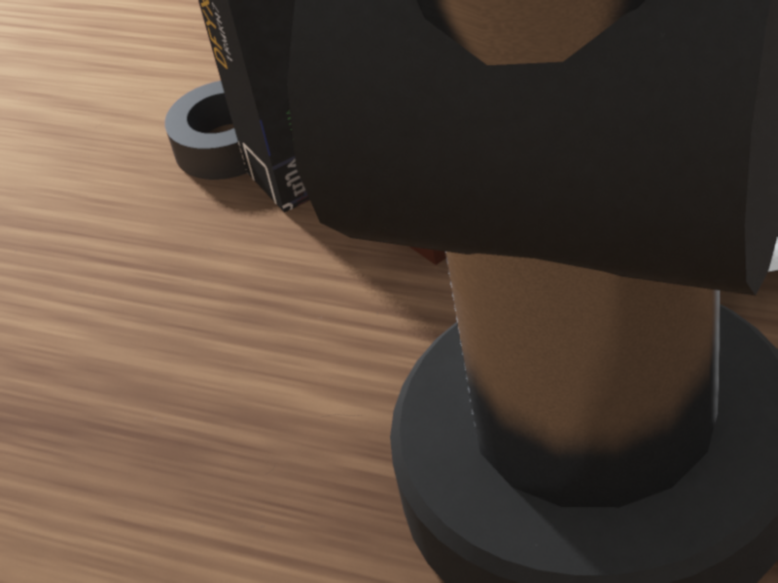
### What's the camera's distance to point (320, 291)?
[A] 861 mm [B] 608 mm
[B] 608 mm

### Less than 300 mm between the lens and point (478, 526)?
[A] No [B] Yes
[A] No

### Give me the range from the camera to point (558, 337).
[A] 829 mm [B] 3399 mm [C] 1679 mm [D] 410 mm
[D] 410 mm

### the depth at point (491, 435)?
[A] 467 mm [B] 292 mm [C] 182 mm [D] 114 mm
[A] 467 mm

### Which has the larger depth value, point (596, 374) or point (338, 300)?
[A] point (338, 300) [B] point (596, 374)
[A] point (338, 300)

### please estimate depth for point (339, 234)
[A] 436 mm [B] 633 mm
[B] 633 mm

